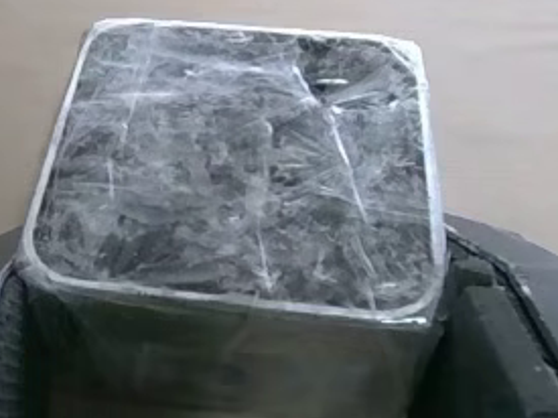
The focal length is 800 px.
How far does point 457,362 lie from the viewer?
0.07 meters

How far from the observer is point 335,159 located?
0.09 meters

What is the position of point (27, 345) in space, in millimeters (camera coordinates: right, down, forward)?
(-24, 13, 74)

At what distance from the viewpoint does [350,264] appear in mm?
78

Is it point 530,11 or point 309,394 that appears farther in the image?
point 530,11

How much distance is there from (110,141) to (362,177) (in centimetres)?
2.7

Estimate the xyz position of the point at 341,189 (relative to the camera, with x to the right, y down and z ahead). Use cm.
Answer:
(0.6, -0.2, 8.4)

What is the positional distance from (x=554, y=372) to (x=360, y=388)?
0.066 feet

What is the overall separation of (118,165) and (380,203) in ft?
0.09

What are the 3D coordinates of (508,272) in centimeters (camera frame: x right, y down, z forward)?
(2.0, 0.6, 7.7)

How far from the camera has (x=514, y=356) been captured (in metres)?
0.07

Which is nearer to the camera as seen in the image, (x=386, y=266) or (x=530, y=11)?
(x=386, y=266)

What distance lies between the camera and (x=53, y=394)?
0.296 ft

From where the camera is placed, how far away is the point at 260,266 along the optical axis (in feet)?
0.25

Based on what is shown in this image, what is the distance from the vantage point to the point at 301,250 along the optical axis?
0.256 ft

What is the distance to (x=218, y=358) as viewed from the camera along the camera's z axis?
7.9cm

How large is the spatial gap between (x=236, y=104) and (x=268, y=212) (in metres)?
0.02

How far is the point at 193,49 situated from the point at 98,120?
0.02 meters

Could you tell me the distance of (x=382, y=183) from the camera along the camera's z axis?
0.09 metres
